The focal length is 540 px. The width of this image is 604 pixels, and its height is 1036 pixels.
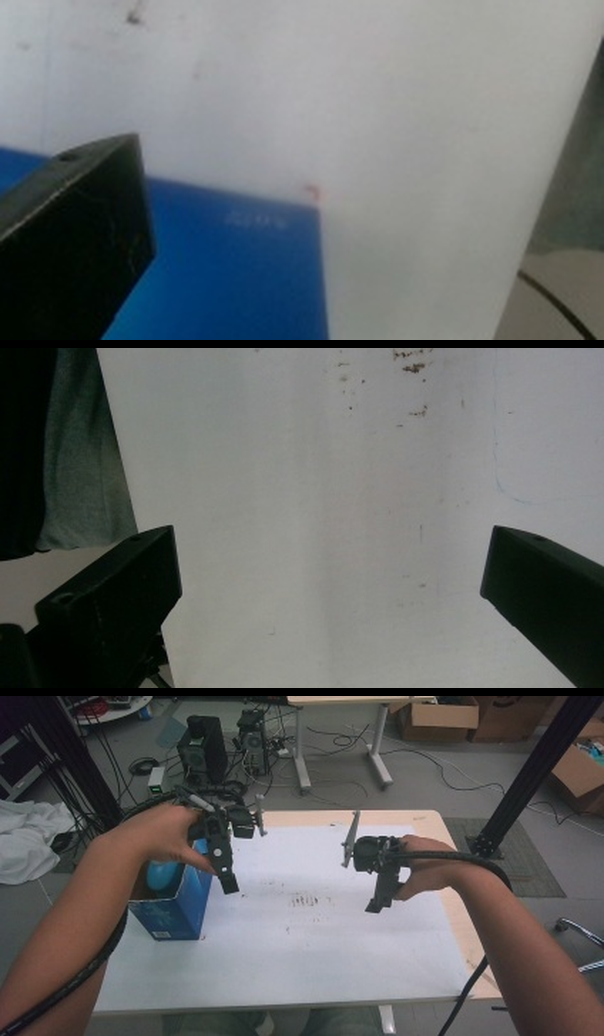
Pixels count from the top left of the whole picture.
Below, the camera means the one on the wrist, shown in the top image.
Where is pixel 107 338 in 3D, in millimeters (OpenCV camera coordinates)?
(-63, 56, 191)

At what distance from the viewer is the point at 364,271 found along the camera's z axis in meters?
0.344

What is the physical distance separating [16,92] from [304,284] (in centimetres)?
18.5

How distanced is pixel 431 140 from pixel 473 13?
0.076 metres

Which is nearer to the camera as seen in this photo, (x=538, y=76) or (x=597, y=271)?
(x=538, y=76)

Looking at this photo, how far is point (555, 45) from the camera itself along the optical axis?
0.292 metres

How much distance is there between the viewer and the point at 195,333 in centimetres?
20.2

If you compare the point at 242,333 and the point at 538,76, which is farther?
the point at 538,76

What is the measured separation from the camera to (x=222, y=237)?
270mm

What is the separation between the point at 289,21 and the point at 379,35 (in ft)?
0.161

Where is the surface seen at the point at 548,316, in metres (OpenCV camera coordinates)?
(0.528, 0.315, 1.124)

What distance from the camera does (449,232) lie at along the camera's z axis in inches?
13.19

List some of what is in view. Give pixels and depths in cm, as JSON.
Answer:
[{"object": "blue box", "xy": [207, 321], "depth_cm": 20.9}]

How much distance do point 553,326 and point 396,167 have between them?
3.308ft

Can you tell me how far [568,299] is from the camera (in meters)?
1.096

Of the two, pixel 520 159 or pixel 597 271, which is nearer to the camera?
pixel 520 159

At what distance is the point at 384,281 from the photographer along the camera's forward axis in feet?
1.139

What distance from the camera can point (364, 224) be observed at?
332 millimetres
